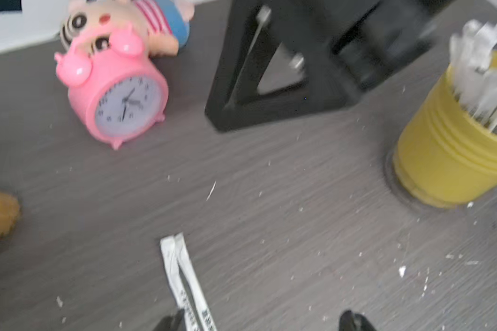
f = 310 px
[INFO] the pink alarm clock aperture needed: 9.7 centimeters
